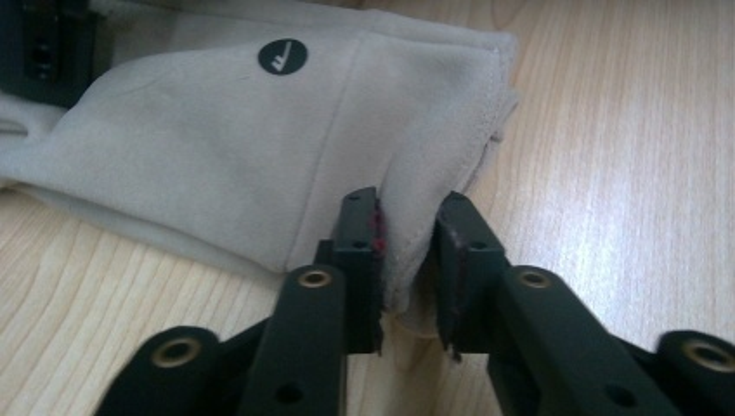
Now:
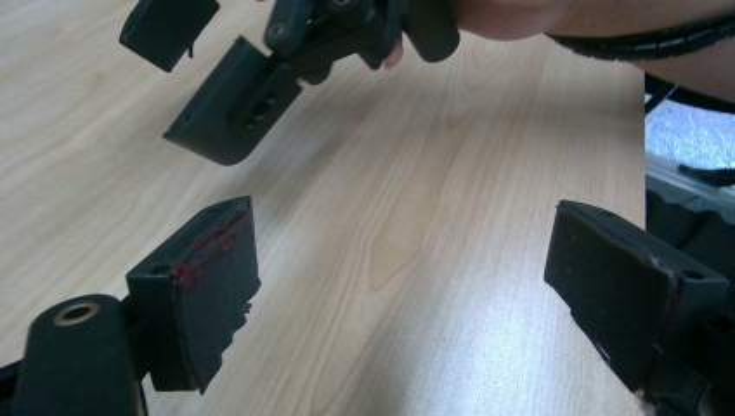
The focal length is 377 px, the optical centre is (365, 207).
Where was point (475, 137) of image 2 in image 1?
[545, 37]
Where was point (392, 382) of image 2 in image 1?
out of view
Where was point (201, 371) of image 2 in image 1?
on the gripper
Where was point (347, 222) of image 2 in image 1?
hidden
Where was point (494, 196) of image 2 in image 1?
[599, 143]
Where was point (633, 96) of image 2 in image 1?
out of view
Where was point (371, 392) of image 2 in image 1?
out of view
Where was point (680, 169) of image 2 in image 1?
out of view
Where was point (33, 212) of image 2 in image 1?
out of view
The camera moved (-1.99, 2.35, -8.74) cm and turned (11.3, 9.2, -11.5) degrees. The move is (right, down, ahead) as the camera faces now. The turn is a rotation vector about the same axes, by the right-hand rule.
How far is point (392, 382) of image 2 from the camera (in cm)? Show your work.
Same point in image 1: out of view, so can't triangulate
Estimated depth ≈ 15.3 cm
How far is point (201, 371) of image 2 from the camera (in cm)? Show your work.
Same point in image 1: it moves with the camera, so can't triangulate
Estimated depth ≈ 7.0 cm
